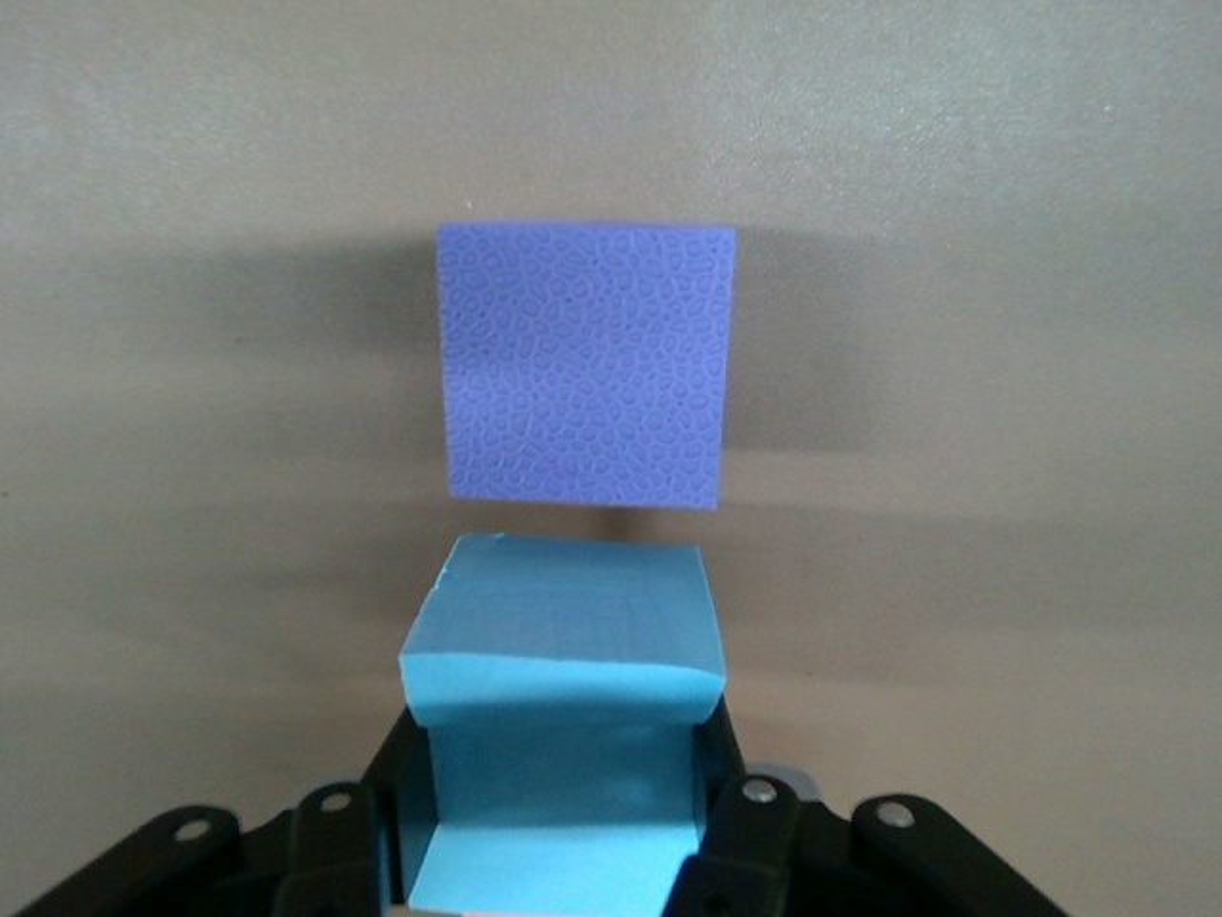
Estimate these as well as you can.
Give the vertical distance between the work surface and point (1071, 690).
It's 0.0 cm up.

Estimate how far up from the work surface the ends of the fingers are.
The tips are 8.2 cm up.

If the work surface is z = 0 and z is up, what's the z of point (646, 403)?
It's 6.1 cm up.

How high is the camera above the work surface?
It's 21.6 cm up.

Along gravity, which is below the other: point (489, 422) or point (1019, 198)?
Point (1019, 198) is lower.

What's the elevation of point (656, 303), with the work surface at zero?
Its height is 6.0 cm.

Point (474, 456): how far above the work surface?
Its height is 6.1 cm.

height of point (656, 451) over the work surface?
Its height is 6.1 cm.

